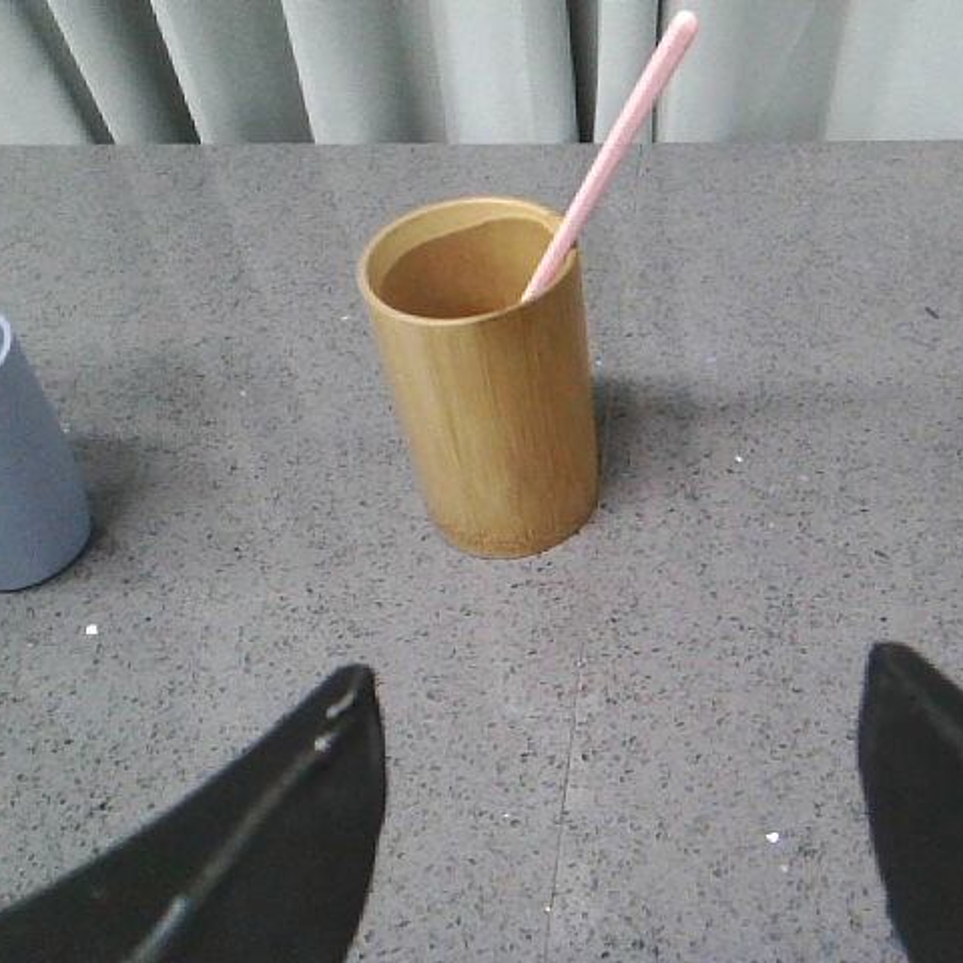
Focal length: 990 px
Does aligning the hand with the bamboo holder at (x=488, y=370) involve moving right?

no

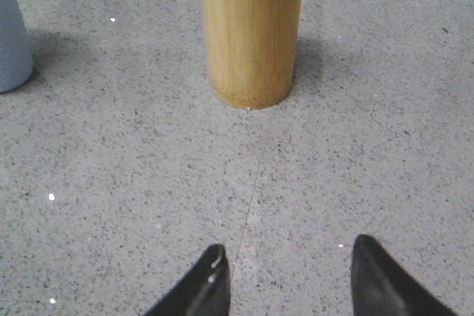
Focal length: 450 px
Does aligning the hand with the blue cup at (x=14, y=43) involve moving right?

no

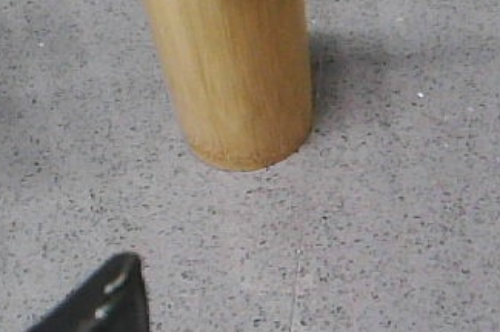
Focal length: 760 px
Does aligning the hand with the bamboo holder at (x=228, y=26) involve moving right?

no

